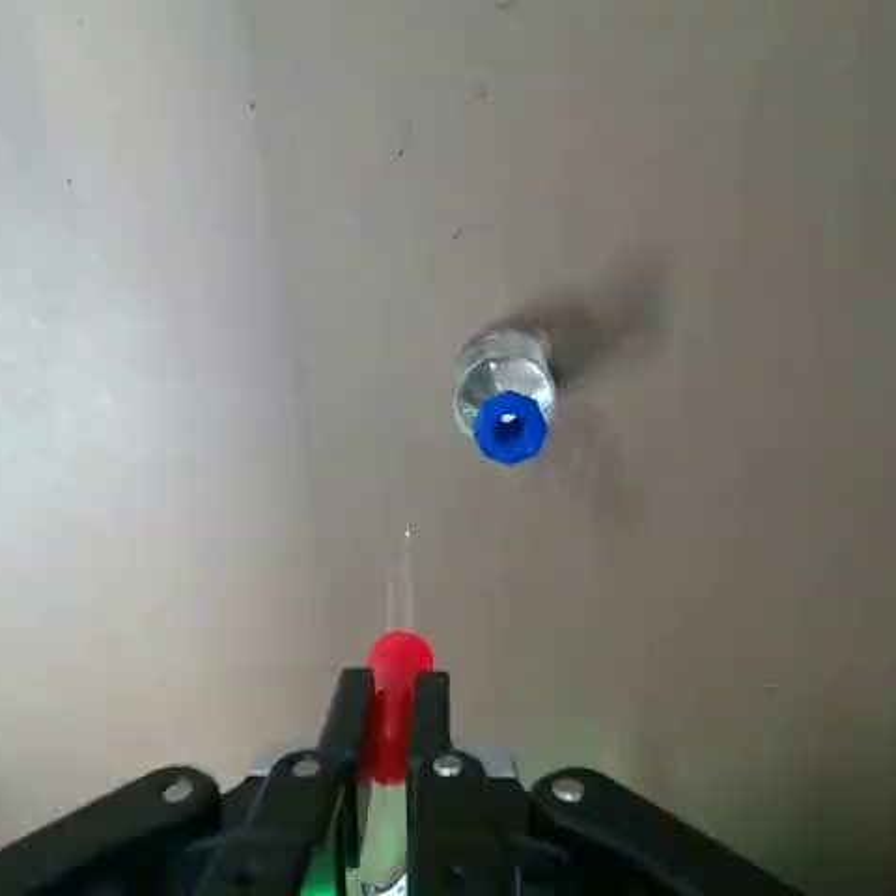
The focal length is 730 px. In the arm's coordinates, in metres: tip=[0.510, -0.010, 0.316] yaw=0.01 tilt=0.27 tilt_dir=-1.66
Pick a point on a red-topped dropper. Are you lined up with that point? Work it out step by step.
Red-topped dropper: at (400, 654)
Going straight down, the gripper lands at: (403, 650)
Error right in the picture ≈ 0.000 m
Error up in the picture ≈ 0.004 m
Picture right, in the arm's axes = (cos(yaw), sin(yaw)) = (cos(0.01), sin(0.01)) = (1.000, 0.010)
Picture up, in the arm's axes = (-sin(yaw), cos(yaw)) = (-0.010, 1.000)
Move = error right * picture right + error up * picture up = 0.000 * (1.000, 0.010) + 0.004 * (-0.010, 1.000) = (0.000, 0.004) m
New position = tip + move = (0.510, -0.010) + (0.000, 0.004) = (0.510, -0.006) m
Distance to move = sqrt(0.000^2 + 0.004^2) = 0.004 m
Lined up (within 0.02 m)? 0.004 < 0.02, so yes
